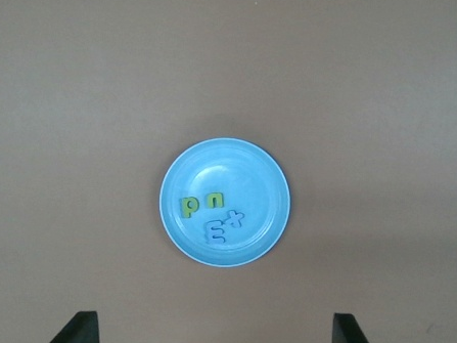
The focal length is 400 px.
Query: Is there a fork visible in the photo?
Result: No, there is not.
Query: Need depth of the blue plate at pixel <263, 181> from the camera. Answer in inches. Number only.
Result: 24.7
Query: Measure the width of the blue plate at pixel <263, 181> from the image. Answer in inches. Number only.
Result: 7.9
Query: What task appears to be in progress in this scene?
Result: The gripper appears to be placing letter-shaped pieces on a plate or picking them up from it.
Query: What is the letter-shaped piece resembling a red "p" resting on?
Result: The piece resembling a "p" is green rather than red, and it is resting on a blue plate.
